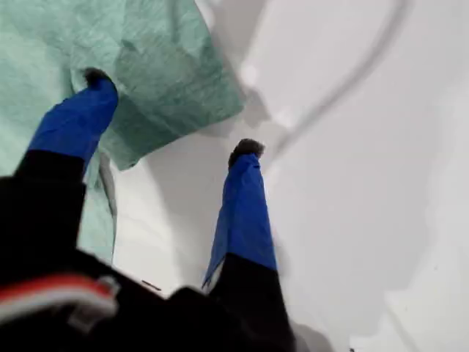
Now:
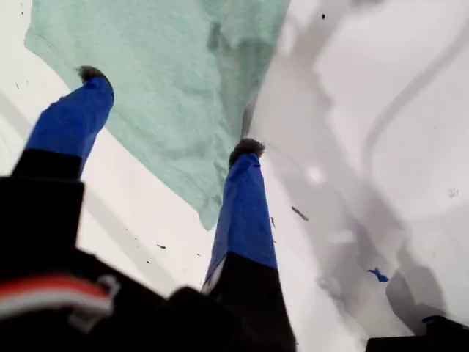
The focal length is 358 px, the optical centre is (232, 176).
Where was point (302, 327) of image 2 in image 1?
out of view
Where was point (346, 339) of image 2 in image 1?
out of view
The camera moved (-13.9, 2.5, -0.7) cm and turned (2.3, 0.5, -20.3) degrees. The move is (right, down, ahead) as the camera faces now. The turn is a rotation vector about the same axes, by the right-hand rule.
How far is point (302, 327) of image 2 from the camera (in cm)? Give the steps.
Same point in image 1: out of view, so can't triangulate
Depth ≈ 30.8 cm
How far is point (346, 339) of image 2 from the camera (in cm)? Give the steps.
Same point in image 1: out of view, so can't triangulate
Depth ≈ 28.7 cm
